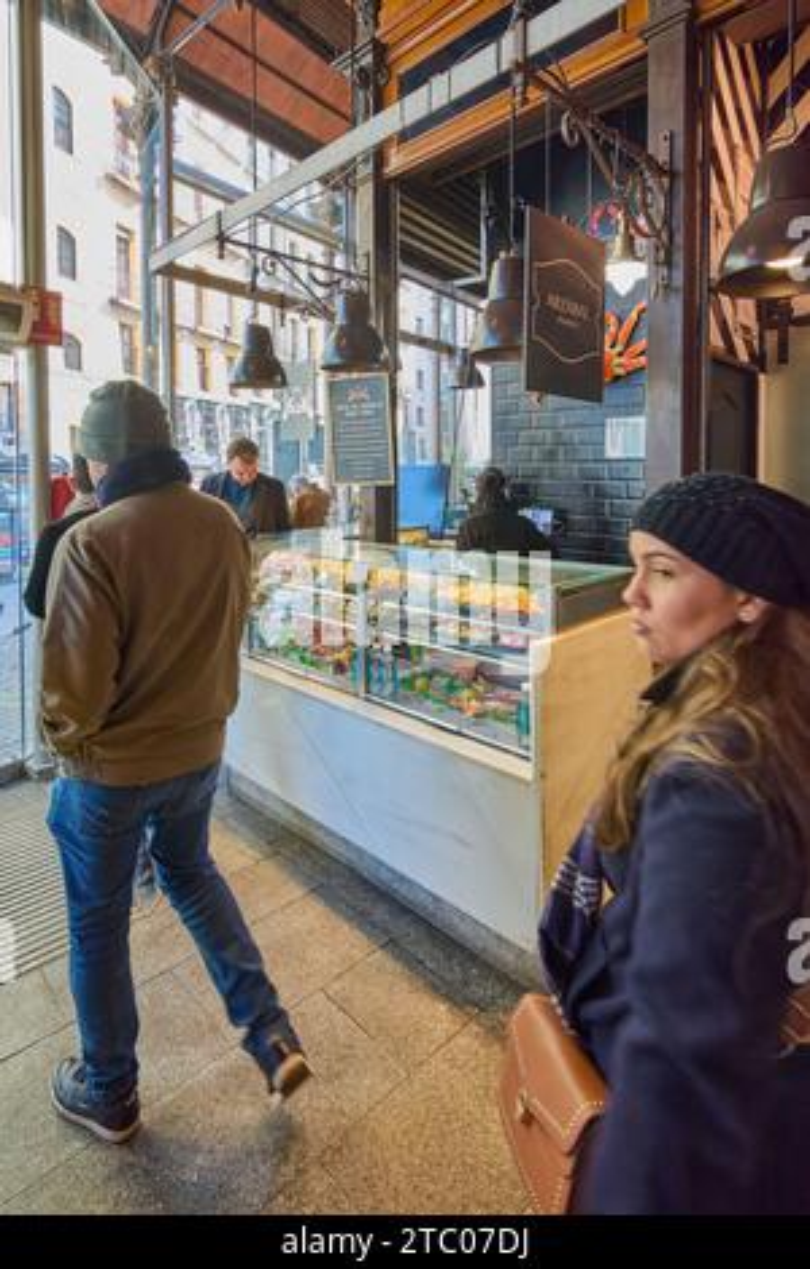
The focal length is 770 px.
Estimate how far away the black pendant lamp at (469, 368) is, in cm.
625.0
